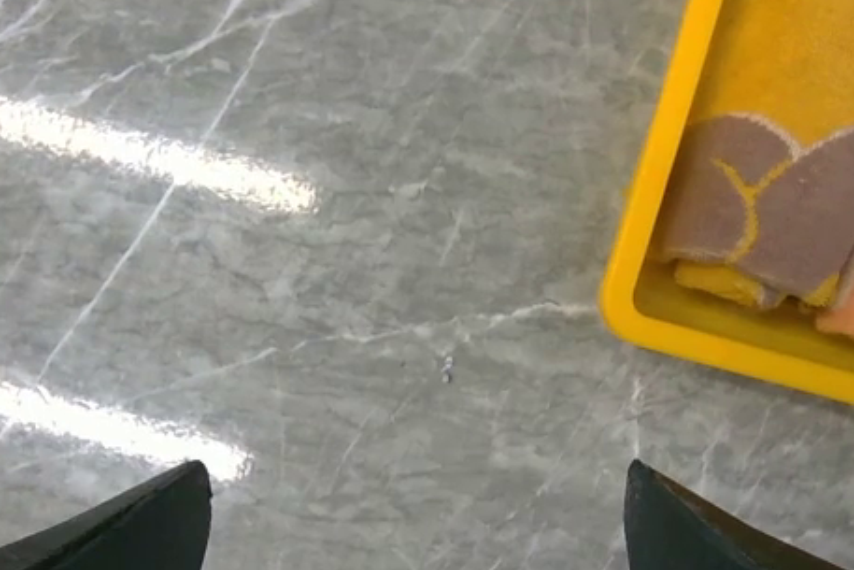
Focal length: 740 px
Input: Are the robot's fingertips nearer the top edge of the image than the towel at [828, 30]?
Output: no
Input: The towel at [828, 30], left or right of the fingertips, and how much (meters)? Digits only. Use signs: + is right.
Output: 0.147
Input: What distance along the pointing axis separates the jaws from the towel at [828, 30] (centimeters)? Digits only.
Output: 19.2
